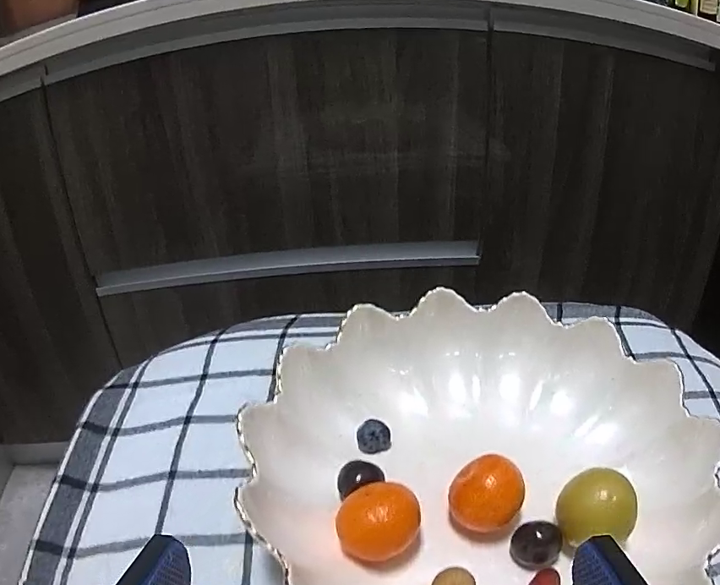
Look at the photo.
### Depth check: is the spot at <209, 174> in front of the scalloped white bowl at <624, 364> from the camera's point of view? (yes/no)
no

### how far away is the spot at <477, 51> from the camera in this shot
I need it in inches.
roughly 24.1in

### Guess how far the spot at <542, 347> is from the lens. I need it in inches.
roughly 14.4in

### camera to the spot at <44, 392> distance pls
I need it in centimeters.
roughly 83.5cm

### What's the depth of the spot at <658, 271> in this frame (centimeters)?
roughly 77.5cm

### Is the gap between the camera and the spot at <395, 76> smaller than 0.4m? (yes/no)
no

